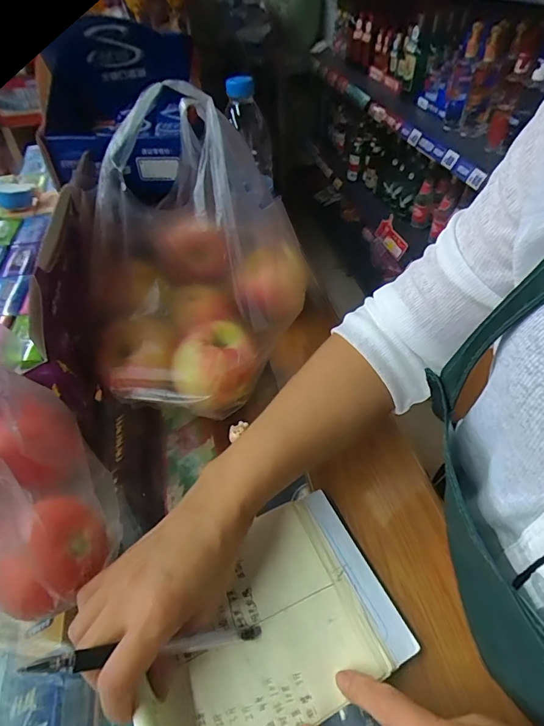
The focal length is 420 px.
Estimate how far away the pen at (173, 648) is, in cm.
24.7
